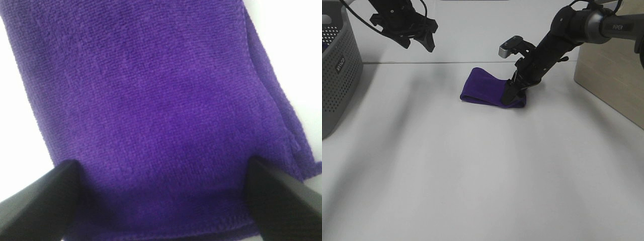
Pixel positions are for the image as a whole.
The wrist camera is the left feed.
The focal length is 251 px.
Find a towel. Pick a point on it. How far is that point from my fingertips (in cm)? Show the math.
Where the fingertips would meet: at (161, 177), depth ≈ 12.0 cm
Towel: at (151, 110), depth ≈ 10.8 cm
Forward = object depth - fingertip depth = 10.8 - 12.0 = -1.2 cm
Right of the fingertips ≈ -0.4 cm
Down from the fingertips ≈ -3.2 cm
Distance = sqrt(forward^2 + right^2 + down^2) = sqrt((-1.2)^2 + (-0.4)^2 + (-3.2)^2) = 3.4 cm
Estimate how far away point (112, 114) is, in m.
0.108
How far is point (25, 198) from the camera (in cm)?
8.3
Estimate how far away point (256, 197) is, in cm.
10.9
